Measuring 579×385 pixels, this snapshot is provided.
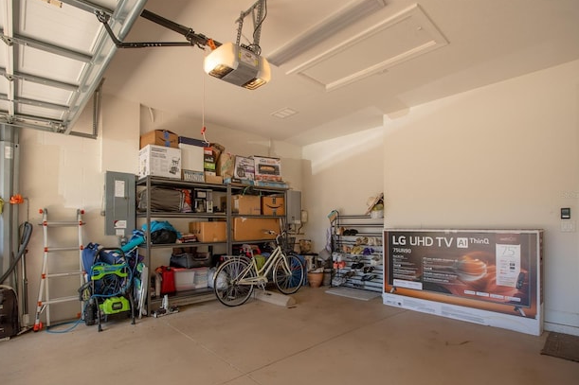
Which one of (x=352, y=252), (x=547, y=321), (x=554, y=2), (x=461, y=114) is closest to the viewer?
(x=554, y=2)

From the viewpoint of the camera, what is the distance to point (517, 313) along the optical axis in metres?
3.39

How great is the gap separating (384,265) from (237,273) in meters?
2.20

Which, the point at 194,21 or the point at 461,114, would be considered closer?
the point at 194,21

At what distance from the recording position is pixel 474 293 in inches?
145

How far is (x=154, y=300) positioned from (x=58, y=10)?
3447 mm

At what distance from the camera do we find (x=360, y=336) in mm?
3272

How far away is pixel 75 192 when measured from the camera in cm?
402

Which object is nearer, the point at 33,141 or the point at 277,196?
the point at 33,141

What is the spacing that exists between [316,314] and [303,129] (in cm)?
332

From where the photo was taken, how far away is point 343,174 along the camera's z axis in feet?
20.4

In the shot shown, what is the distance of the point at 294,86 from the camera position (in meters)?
3.97

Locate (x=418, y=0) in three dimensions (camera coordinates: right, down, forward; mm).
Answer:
(1014, -1514, 2434)

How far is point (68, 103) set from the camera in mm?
3121

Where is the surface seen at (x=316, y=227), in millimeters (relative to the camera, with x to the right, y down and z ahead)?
(576, 762, 6705)

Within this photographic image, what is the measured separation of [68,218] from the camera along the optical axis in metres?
3.94

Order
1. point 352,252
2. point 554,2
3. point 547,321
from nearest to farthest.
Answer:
point 554,2
point 547,321
point 352,252

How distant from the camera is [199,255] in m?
4.76

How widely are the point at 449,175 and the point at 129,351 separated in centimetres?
436

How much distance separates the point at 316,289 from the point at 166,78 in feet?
13.4

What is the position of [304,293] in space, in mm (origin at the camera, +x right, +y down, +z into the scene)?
(257, 1722, 5231)

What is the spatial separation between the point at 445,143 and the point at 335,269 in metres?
2.82

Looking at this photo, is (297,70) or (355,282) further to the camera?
(355,282)
